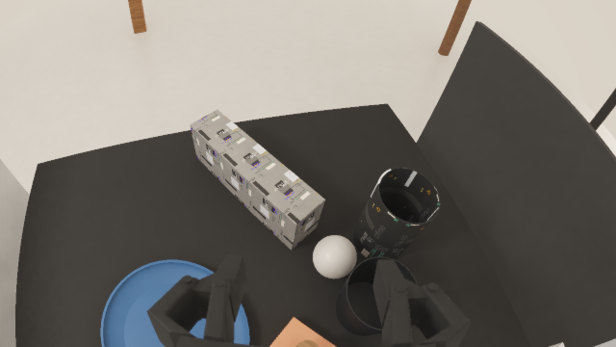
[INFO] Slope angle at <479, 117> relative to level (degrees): 90
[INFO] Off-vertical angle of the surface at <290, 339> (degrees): 90
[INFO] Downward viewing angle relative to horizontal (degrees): 51
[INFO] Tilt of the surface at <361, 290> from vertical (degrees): 90
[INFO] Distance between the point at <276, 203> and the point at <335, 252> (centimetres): 9
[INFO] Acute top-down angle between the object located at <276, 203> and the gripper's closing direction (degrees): 41
